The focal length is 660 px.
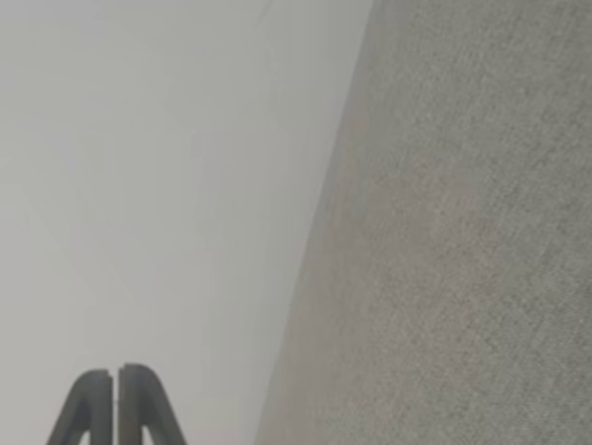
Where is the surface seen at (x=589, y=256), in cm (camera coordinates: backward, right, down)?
(-19.7, 7.4, 1.0)

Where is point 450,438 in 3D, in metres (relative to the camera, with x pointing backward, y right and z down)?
(-0.246, 0.052, 0.075)

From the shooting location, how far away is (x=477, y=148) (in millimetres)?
250

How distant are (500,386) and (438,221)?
0.228 feet

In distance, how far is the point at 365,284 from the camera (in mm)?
330

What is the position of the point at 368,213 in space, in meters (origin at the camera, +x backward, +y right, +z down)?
(-0.337, 0.033, -0.004)

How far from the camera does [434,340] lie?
0.262 metres

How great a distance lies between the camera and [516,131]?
23.1cm

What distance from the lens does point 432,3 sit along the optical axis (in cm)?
29.9

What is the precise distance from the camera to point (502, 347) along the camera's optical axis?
8.86 inches

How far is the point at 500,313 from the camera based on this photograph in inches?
8.98

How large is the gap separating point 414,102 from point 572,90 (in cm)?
9.7

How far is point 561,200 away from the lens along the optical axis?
20.8 cm

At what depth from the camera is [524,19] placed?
23.4 centimetres
